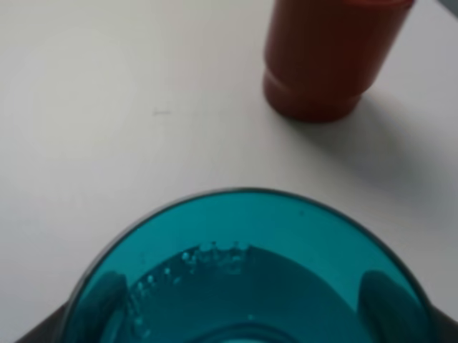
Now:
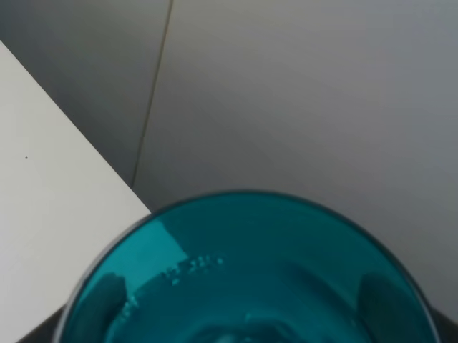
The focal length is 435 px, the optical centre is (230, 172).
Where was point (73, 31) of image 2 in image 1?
out of view
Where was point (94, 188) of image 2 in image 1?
out of view
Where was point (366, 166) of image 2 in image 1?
out of view
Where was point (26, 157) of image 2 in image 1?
out of view
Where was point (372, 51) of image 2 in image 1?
out of view
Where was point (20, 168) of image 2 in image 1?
out of view
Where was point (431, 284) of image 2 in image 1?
out of view
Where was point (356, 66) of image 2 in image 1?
out of view
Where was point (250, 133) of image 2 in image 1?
out of view
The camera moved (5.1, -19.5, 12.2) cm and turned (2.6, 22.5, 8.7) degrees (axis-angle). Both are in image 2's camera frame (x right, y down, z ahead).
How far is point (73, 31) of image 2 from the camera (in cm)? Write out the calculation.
Match in image 1: out of view, so can't triangulate
Depth by eye ≈ 50.3 cm
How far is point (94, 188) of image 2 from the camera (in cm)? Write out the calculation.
Match in image 1: out of view, so can't triangulate
Depth by eye ≈ 32.0 cm
